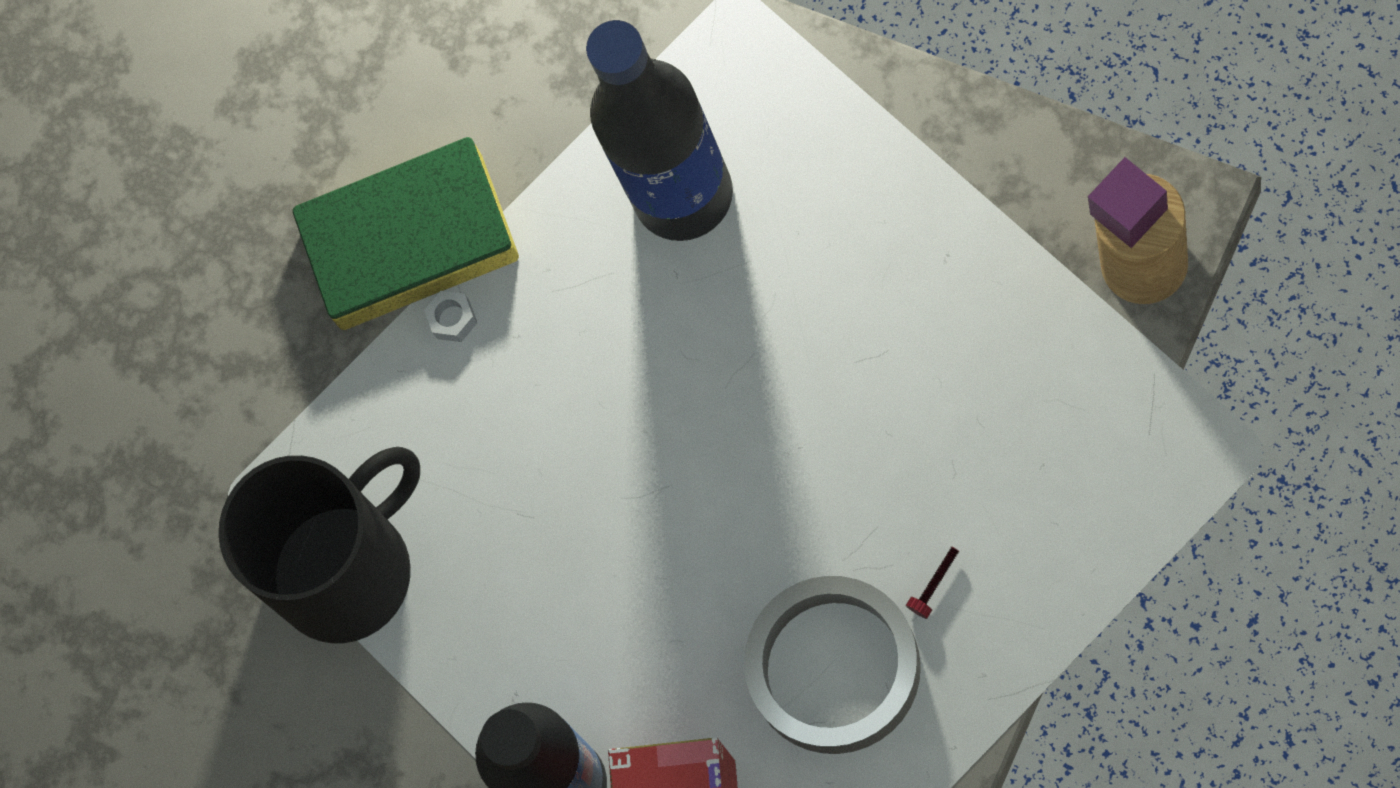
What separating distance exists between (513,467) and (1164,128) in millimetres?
1105

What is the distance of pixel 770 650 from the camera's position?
1974 millimetres

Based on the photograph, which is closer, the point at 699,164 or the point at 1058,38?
the point at 699,164

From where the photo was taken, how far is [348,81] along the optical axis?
2114 mm

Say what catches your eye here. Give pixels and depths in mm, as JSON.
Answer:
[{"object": "mug", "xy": [314, 536], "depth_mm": 2032}]

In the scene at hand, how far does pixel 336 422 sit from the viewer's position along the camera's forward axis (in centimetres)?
205.4

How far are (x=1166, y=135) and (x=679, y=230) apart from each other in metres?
1.032

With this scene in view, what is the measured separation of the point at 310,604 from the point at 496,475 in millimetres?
159

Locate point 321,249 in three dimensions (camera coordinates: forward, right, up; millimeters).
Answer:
(2055, -222, 85)

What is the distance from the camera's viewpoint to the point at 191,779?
2.007 meters

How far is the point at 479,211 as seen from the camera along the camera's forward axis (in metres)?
2.046

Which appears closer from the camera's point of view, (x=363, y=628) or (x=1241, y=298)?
(x=363, y=628)

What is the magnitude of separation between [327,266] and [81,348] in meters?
0.164

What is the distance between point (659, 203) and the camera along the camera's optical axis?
199.0 cm

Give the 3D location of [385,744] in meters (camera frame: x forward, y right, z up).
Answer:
(1.995, -0.179, -0.200)

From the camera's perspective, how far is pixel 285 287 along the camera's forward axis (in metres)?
2.083

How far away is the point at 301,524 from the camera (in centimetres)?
203.5

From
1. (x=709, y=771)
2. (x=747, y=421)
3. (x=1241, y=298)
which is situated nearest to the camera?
(x=709, y=771)
